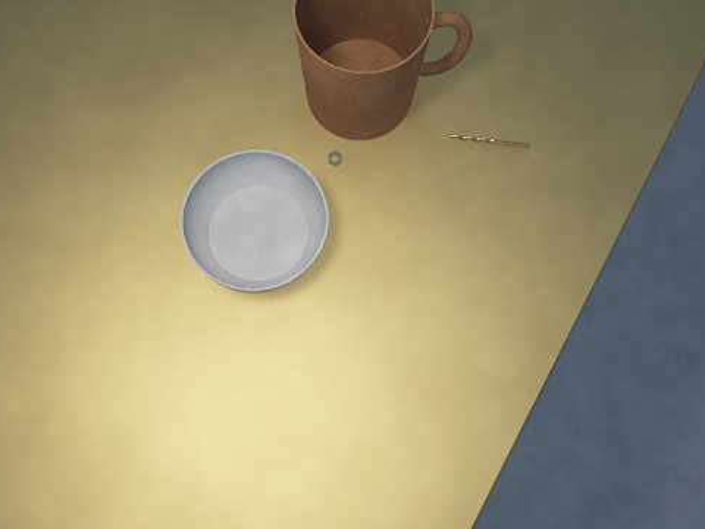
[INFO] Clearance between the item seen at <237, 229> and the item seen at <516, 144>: 11cm
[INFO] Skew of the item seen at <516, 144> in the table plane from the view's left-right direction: 7 deg
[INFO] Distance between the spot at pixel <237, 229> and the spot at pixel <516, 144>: 21cm
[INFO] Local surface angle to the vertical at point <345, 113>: 3 deg
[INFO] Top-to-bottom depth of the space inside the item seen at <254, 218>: 3cm
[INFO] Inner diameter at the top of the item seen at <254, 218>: 10cm
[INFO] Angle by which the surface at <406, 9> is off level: 88 deg
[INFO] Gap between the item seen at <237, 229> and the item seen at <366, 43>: 4cm
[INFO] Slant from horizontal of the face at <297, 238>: 0 deg
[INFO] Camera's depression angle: 75 deg
